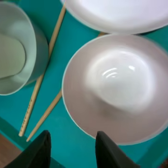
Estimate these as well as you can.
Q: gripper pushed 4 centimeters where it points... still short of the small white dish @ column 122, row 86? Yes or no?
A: yes
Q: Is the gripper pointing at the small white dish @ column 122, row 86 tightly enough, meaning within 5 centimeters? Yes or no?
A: no
